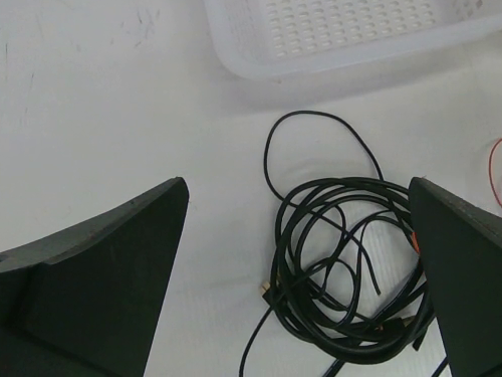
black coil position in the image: (343, 267)
